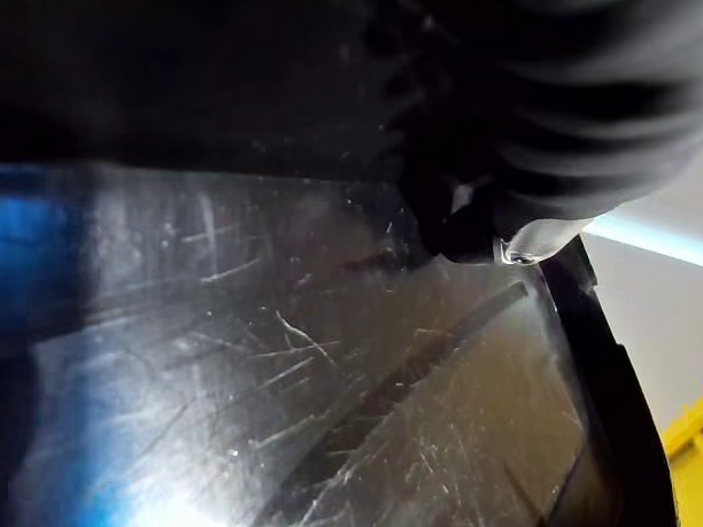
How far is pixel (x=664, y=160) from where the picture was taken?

6.7 cm

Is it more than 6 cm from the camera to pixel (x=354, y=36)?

Yep

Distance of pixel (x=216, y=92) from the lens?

7.5 cm

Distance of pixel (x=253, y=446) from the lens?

7.6 cm

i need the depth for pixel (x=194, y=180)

8.8 cm

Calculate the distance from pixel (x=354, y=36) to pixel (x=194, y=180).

5.0 cm

